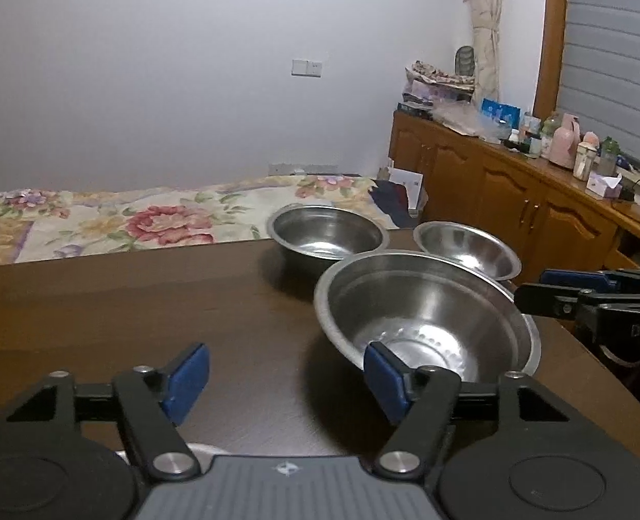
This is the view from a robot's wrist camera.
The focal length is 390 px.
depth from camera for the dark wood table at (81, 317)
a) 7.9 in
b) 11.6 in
b) 11.6 in
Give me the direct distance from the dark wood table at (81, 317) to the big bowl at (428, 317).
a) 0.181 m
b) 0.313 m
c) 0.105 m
b) 0.313 m
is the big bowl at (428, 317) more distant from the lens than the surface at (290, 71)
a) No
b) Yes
a) No
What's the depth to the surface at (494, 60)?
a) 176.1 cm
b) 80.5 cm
a) 176.1 cm
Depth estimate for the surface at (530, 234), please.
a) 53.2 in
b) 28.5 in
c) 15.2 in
a) 53.2 in
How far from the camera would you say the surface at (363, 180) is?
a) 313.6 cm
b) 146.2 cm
b) 146.2 cm
